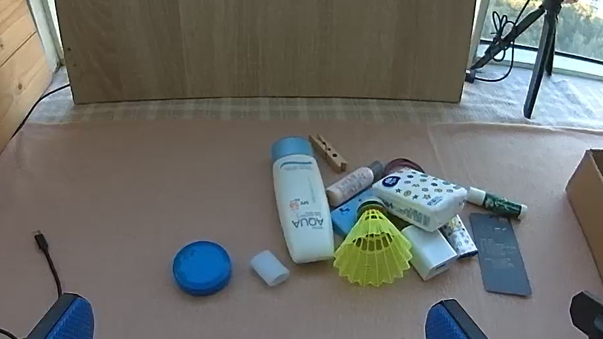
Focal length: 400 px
**Question:** Which way along the image's horizontal axis does the white bottle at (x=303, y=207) need to go to meet the blue disc? Reply with left or right.
**Answer:** left

**Question:** Would the gripper, opening to 10 centimetres, be too small for the blue disc? (yes/no)
**Answer:** No.

**Question:** To get to the yellow shuttlecock, must the blue disc move right or left in the picture?
**Answer:** right

**Question:** Considering the gripper fingers open to 7 centimetres, is the white bottle too wide to fit between them? (yes/no)
**Answer:** No.

**Question:** Down or up in the picture: which way must the blue disc go to end up at the white bottle?
**Answer:** up

